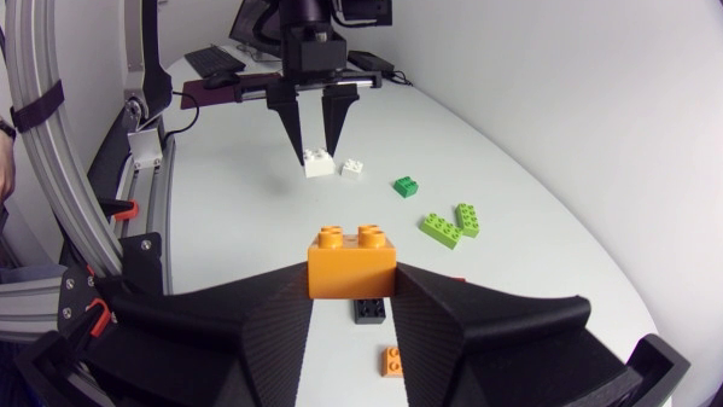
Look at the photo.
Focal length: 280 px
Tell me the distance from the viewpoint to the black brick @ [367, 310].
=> Approximately 11.4 inches
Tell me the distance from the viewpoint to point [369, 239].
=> Approximately 3.8 inches
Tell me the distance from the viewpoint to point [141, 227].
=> Approximately 10.5 inches
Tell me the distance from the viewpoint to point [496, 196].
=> Approximately 22.1 inches
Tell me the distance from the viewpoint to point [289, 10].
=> Approximately 8.7 inches
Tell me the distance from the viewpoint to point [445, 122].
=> Approximately 32.5 inches
